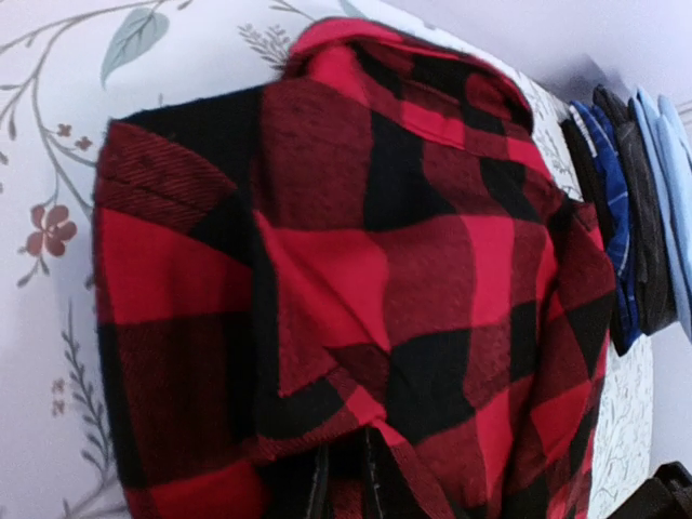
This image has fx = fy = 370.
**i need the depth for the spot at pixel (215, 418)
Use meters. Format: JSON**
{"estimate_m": 0.076}

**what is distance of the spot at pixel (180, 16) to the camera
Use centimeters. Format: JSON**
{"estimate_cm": 9.5}

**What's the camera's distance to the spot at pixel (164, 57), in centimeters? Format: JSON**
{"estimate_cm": 9.1}

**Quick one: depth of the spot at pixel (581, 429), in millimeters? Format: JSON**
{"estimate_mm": 159}

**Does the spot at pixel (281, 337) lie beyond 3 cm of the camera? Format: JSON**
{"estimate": true}

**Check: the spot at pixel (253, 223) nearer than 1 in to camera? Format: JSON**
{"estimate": false}

